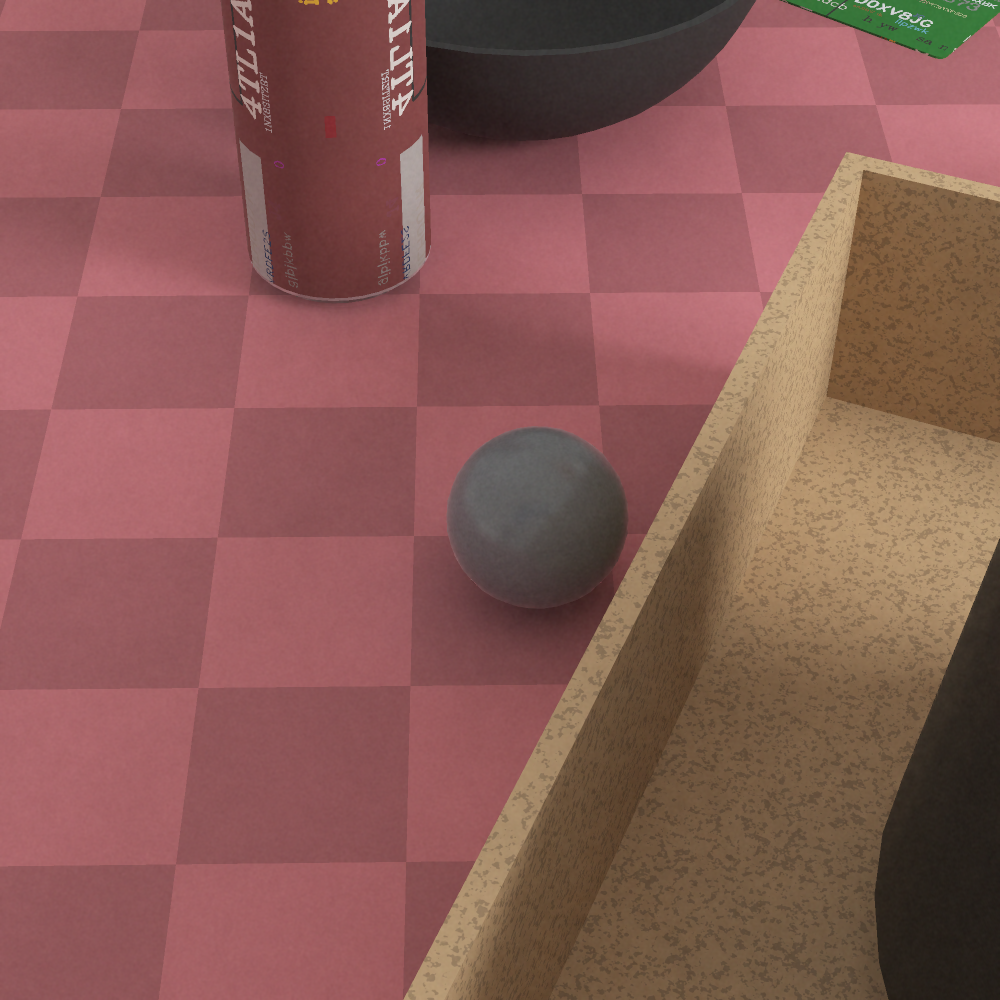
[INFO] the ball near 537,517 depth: 43 centimetres
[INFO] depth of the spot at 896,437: 50 centimetres
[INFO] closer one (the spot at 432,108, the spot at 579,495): The spot at 579,495
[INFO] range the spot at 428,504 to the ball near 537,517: 6 centimetres
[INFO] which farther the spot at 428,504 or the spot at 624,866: The spot at 428,504
